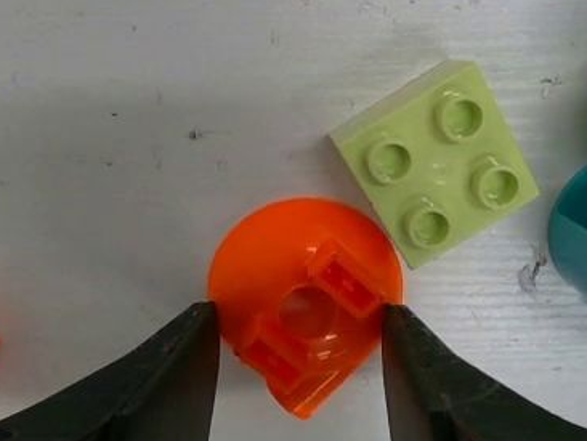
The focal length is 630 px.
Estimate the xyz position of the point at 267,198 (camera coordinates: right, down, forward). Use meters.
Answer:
(-0.006, -0.005, 0.146)

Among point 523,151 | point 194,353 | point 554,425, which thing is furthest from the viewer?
point 523,151

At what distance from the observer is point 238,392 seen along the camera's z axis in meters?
0.16

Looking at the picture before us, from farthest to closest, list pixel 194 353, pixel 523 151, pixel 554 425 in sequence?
pixel 523 151, pixel 194 353, pixel 554 425

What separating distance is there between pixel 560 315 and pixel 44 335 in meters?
0.13

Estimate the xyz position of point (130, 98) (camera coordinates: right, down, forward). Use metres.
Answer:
(-0.035, -0.027, 0.140)

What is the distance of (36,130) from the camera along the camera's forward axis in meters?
0.14

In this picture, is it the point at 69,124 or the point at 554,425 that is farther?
the point at 69,124

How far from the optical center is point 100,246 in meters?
0.15

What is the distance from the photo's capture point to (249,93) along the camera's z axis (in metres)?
0.14

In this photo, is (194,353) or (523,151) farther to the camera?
(523,151)

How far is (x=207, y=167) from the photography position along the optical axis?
0.14 metres

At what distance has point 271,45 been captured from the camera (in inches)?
5.42

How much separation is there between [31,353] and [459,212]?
108 millimetres

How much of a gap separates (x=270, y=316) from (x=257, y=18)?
6.5 cm

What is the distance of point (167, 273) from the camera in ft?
0.49

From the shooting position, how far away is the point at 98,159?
14.3 cm

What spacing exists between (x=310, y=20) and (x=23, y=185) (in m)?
0.07

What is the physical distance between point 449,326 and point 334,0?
0.08m

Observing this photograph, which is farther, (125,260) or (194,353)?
(125,260)

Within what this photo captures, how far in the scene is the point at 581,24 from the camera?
138 mm

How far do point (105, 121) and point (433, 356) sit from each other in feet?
0.29

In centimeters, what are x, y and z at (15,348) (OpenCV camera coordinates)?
(-6.8, 3.1, 15.5)
